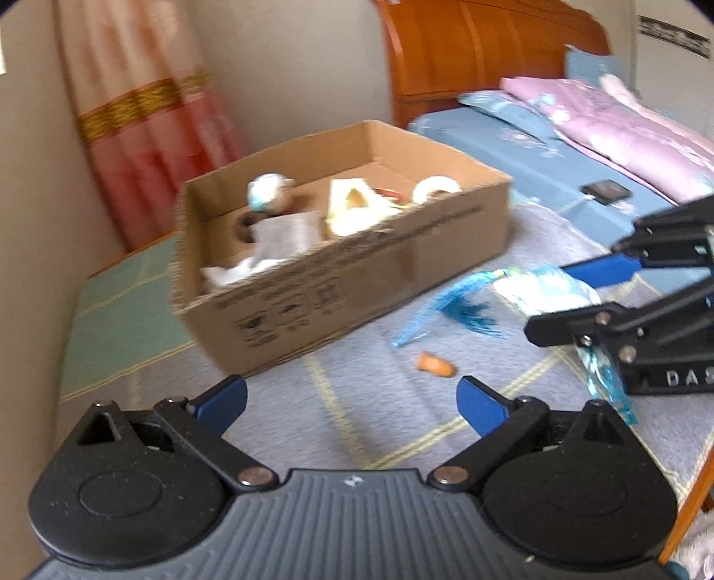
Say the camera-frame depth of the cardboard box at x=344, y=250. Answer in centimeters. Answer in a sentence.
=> The range from the camera to the cardboard box at x=344, y=250 is 19 cm.
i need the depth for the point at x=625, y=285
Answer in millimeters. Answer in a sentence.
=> Measured from the camera, the point at x=625, y=285 is 229 mm away.
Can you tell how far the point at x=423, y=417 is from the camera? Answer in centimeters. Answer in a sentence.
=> The estimated depth of the point at x=423, y=417 from the camera is 19 cm.
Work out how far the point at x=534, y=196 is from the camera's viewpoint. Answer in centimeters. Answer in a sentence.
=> The distance between the lens and the point at x=534, y=196 is 67 cm.
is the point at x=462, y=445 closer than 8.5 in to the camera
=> Yes
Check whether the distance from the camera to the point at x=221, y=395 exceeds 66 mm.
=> Yes
